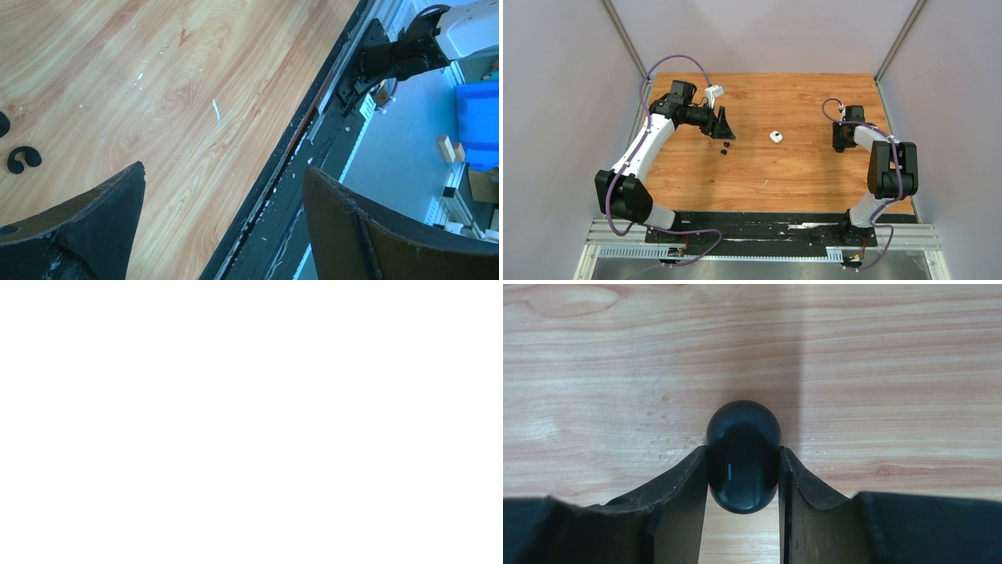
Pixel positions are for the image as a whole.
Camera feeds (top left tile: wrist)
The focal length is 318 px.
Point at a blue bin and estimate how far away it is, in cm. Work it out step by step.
Pixel: (493, 117)
Edge pixels: (490, 79), (495, 166)
Span in pixels = √((495 - 490)² + (166 - 79)²) = 87 px
Actual span ≈ 22.2 cm
Depth = focal length × actual span / span in pixels = 318 × 22.2 / 87 = 81.1 cm
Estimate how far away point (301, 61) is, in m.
0.50
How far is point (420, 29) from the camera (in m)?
0.48
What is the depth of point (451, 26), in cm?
43.8
